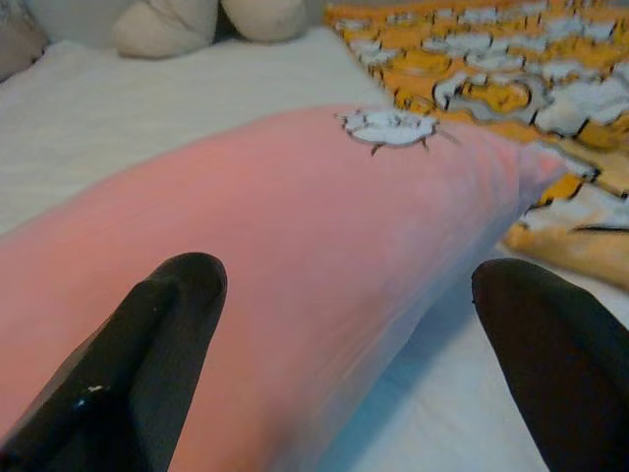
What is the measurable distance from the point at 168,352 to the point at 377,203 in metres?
0.180

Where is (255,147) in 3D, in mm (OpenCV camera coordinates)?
(-40, -58, 260)

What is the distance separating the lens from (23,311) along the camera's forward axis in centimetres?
16.7

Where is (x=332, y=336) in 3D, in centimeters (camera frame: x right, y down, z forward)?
(0.8, 4.8, 19.2)

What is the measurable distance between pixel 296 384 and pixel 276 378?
11 millimetres

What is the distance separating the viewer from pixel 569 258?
342mm

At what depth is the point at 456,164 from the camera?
0.847ft

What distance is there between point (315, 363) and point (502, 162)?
0.188 metres

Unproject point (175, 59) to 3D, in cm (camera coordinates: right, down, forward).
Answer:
(-32.4, -40.6, 91.6)

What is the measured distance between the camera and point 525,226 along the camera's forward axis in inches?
15.19

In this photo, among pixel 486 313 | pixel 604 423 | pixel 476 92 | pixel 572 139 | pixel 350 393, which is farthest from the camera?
pixel 476 92

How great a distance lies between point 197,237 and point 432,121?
0.195 meters

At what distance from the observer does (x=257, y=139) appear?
270 mm

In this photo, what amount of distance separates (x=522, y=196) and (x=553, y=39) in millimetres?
797

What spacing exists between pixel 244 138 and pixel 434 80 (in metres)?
0.551

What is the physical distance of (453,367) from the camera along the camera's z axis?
11.50 inches

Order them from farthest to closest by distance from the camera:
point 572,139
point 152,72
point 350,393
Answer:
point 152,72
point 572,139
point 350,393

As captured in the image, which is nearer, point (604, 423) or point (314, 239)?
point (604, 423)

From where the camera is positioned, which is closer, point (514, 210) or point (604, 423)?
point (604, 423)

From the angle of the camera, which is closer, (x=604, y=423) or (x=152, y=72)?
(x=604, y=423)

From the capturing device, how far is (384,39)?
3.024 feet

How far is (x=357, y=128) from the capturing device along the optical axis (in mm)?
276

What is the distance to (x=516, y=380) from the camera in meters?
0.085
